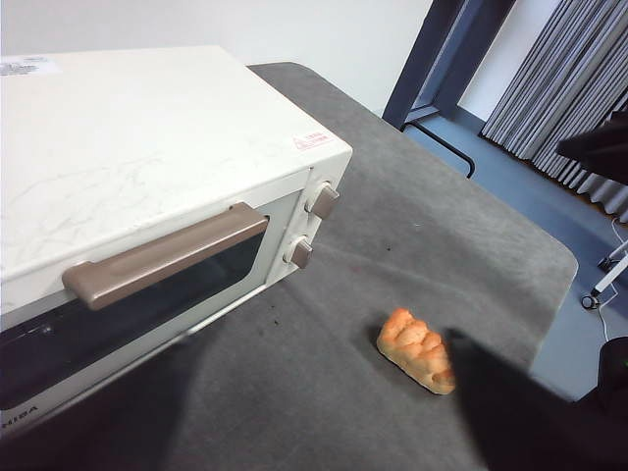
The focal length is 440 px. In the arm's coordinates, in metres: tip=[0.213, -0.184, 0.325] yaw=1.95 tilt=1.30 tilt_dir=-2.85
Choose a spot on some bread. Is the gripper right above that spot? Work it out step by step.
Bread: at (418, 349)
Where the gripper would land: below the image
Error right in the image ≈ 0.187 m
Error up in the image ≈ 0.242 m
Image right, in the arm's axes = (cos(yaw), sin(yaw)) = (cos(1.95), sin(1.95)) = (-0.370, 0.929)
Image up, in the arm's axes = (-sin(yaw), cos(yaw)) = (-0.929, -0.370)
Move = error right × image right + error up × image up = 0.187 × (-0.370, 0.929) + 0.242 × (-0.929, -0.370) = (-0.294, 0.084) m
Target = tip + move = (0.213, -0.184) + (-0.294, 0.084) = (-0.081, -0.100) m
Distance to move = √((-0.294)² + 0.084²) = 0.306 m
Lined up (within 0.02 m)? 0.306 ≥ 0.02, so no
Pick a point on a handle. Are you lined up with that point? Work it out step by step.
Handle: at (162, 257)
Where the gripper would land: below the image
Error right in the image ≈ -0.072 m
Error up in the image ≈ 0.127 m
Image right, in the arm's axes = (cos(yaw), sin(yaw)) = (cos(1.95), sin(1.95)) = (-0.370, 0.929)
Image up, in the arm's axes = (-sin(yaw), cos(yaw)) = (-0.929, -0.370)
Move = error right × image right + error up × image up = -0.072 × (-0.370, 0.929) + 0.127 × (-0.929, -0.370) = (-0.091, -0.114) m
Target = tip + move = (0.213, -0.184) + (-0.091, -0.114) = (0.122, -0.298) m
Distance to move = √((-0.091)² + (-0.114)²) = 0.146 m
Lined up (within 0.02 m)? 0.146 ≥ 0.02, so no
